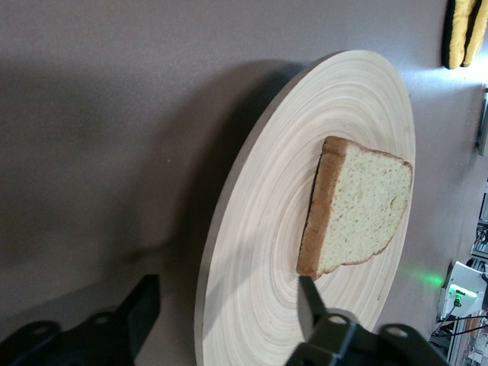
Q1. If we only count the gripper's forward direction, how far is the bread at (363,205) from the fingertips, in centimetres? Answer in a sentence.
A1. The along-axis distance from the fingertips to the bread at (363,205) works out to 10.7 centimetres.

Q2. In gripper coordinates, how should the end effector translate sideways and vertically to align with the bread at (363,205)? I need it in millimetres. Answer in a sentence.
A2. Move the gripper 116 millimetres to the right and 36 millimetres up.

